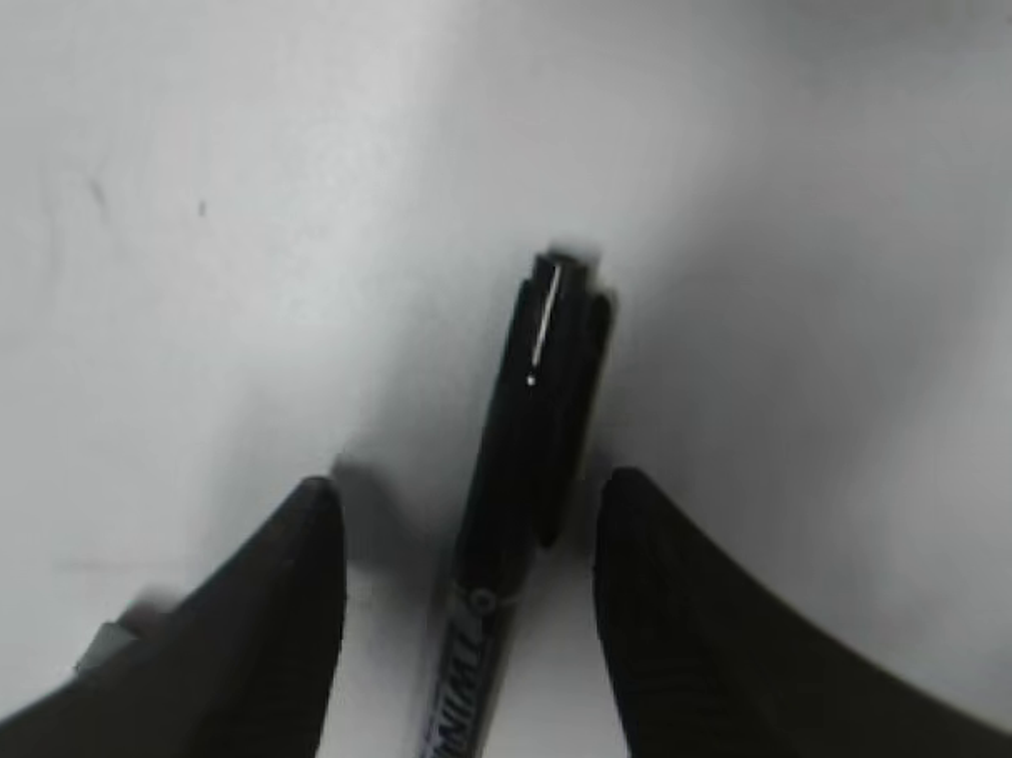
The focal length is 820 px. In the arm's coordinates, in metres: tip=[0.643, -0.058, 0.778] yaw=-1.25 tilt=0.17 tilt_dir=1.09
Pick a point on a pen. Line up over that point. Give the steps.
Pen: at (532, 433)
Going straight down, the gripper lands at: (475, 542)
Offset right in the picture: about 0.008 m
Offset up in the picture: about 0.021 m
Picture right, in the arm's axes = (cos(yaw), sin(yaw)) = (cos(-1.25), sin(-1.25)) = (0.315, -0.949)
Picture up, in the arm's axes = (-sin(yaw), cos(yaw)) = (0.949, 0.315)
Move = offset right * picture right + offset up * picture up = 0.008 * (0.315, -0.949) + 0.021 * (0.949, 0.315) = (0.022, -0.001) m
New position = tip + move = (0.643, -0.058) + (0.022, -0.001) = (0.665, -0.059) m
Distance to move = sqrt(0.022^2 + (-0.001)^2) = 0.022 m
Already lined up (within 0.02 m)? 0.022 >= 0.02, so no
